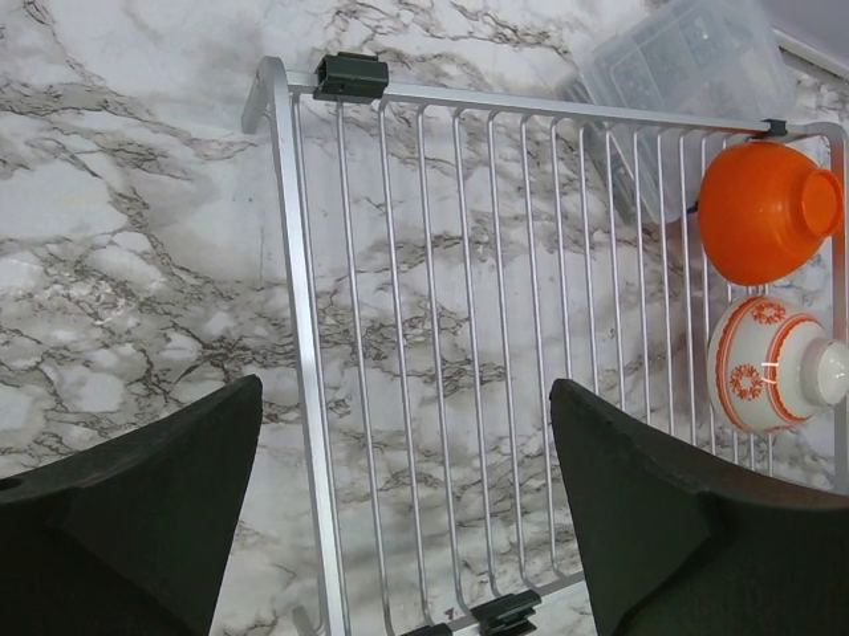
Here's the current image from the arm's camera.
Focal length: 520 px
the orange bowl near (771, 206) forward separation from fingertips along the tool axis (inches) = 8.4
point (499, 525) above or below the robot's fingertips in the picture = below
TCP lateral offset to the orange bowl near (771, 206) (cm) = right by 24.6
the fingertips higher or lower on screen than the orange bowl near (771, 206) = lower
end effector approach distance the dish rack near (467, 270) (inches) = 6.8
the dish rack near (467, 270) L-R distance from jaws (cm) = right by 3.3
